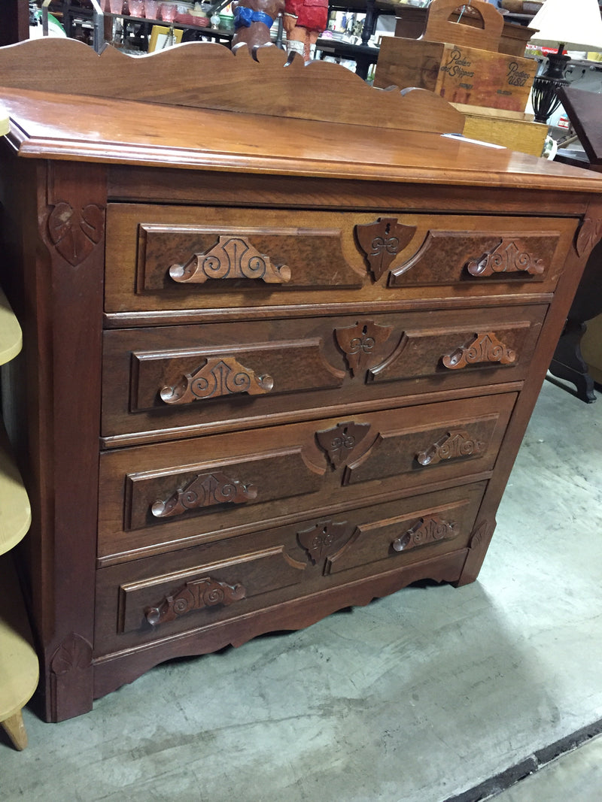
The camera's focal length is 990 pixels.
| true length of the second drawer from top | 0.78 m |
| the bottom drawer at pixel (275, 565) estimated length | 0.79 m |
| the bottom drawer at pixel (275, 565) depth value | 1.99 m |
